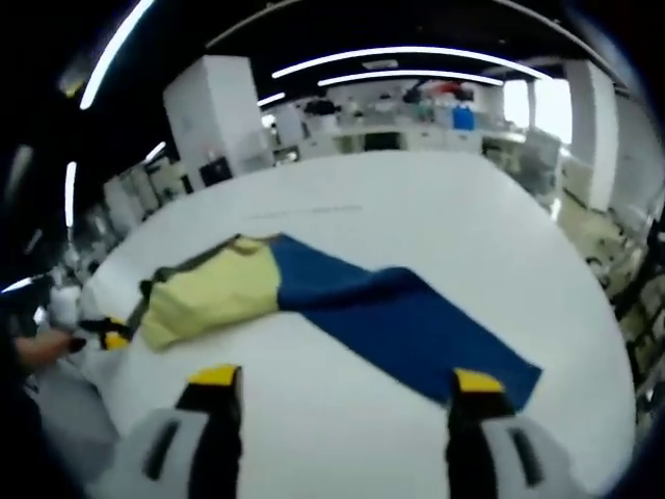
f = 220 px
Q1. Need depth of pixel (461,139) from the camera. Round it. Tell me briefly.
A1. Approximately 167 cm.

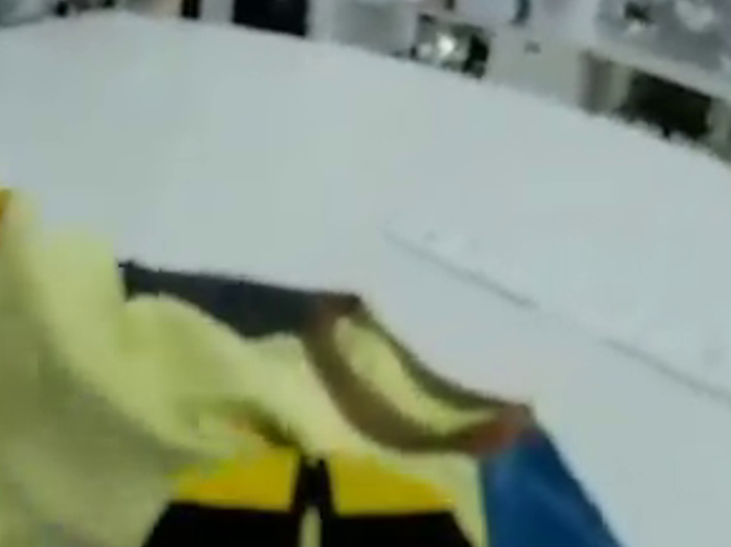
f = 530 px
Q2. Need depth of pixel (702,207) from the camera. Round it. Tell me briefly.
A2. Approximately 54 cm.

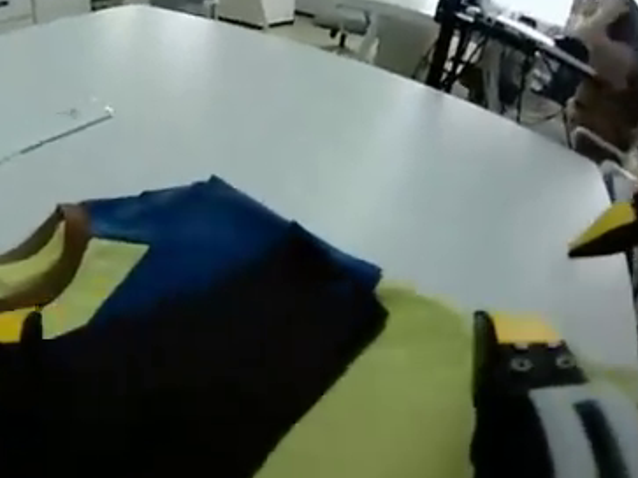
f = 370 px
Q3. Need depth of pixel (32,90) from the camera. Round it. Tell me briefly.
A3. Approximately 35 cm.

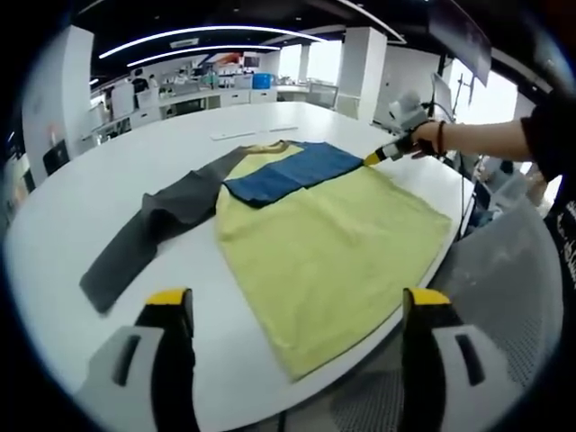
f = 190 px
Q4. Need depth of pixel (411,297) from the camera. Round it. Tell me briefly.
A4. Approximately 8 cm.

